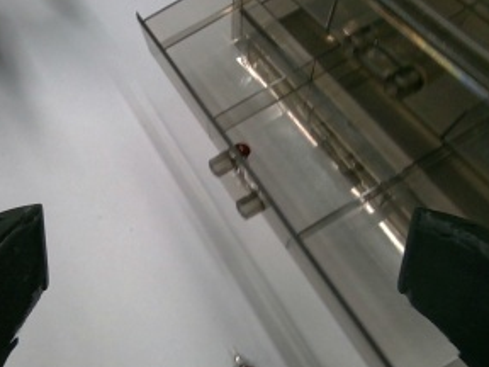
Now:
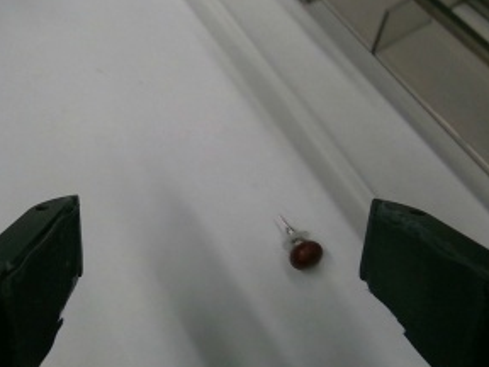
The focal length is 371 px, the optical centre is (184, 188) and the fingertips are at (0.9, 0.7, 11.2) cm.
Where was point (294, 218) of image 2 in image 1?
[240, 346]
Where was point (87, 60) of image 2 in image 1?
[91, 207]
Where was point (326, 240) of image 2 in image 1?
[262, 364]
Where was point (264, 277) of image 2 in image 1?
out of view
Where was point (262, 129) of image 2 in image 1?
[219, 275]
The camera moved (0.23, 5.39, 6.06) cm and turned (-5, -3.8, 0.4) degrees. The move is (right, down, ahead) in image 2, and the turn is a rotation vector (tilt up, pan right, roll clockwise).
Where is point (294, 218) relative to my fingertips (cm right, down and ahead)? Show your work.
In image 1: (240, 346)
Lens distortion: small
With the camera's turn undone = (240, 346) rotated by (5, 3.8, -0.4) degrees = (264, 310)
Parallax in y = 310 - 218 = 92 px
Pixels from centre = 310 - 188 = 122 px
Depth = (focal length * move down - pixels from centre * move ahead) / parallax = (371 * 5.39 - 122 * 6.06) / 92 = (1999.69 - 739.32) / 92 = 1260.37 / 92 = 13.7 cm
Right of the camera = (x - centre x) * depth / focal length = (294 - 184) * 13.7 / 371 = 4.1 cm
Down from the camera = (y - centre y) * depth / focal length = (218 - 188) * 13.7 / 371 = 1.1 cm
Offset = (right, down, depth) - fingertips = (4.1, 1.1, 13.7) - (0.9, 0.7, 11.2) = (3.2, 0.4, 2.5) cm
Would the fingertips close on that exact spot? no
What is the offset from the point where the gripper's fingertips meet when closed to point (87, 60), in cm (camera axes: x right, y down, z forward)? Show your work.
In image 1: (91, 207)
Lens distortion: small
With the camera's turn undone = (91, 207) rotated by (5, 3.8, -0.4) degrees = (117, 175)
Parallax in y = 175 - 60 = 115 px
Pixels from centre = 175 - 188 = -13 px
Depth = (focal length * move down - pixels from centre * move ahead) / parallax = (371 * 5.39 - (-13) * 6.06) / 115 = (1999.69 - (-78.78)) / 115 = 2078.47 / 115 = 18.1 cm
Right of the camera = (x - centre x) * depth / focal length = (87 - 184) * 18.1 / 371 = -4.7 cm
Down from the camera = (y - centre y) * depth / focal length = (60 - 188) * 18.1 / 371 = -6.2 cm
Offset = (right, down, depth) - fingertips = (-4.7, -6.2, 18.1) - (0.9, 0.7, 11.2) = (-5.6, -6.9, 6.9) cm
Would the fingertips close on that exact spot? no
